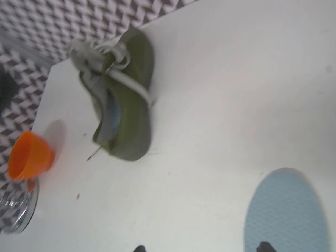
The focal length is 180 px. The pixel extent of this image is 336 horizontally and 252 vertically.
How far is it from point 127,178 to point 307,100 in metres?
0.279

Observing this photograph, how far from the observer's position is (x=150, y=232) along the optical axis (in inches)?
10.22

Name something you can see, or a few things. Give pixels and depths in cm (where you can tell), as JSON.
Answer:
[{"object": "wine glass", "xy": [23, 219]}, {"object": "pale blue insole", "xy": [286, 205], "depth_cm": 17.7}]

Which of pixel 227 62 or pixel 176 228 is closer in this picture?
pixel 176 228

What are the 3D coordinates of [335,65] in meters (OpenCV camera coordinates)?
(0.193, -0.065, 0.204)

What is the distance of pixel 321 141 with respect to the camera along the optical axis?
184 millimetres

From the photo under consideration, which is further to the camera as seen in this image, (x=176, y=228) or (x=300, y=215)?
(x=176, y=228)

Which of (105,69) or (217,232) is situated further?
(105,69)

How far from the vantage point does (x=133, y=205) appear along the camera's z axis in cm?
29.1

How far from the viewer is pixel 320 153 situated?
18.1 cm

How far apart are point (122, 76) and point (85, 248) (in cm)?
28.4

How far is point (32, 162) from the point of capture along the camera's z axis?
422 millimetres

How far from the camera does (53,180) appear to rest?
43.2cm

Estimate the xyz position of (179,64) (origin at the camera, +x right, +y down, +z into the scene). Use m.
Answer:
(0.022, -0.099, 0.335)

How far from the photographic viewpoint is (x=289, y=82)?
0.737ft

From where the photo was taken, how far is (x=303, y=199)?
0.566ft

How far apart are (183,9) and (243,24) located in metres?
0.145

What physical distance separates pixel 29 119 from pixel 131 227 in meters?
0.565
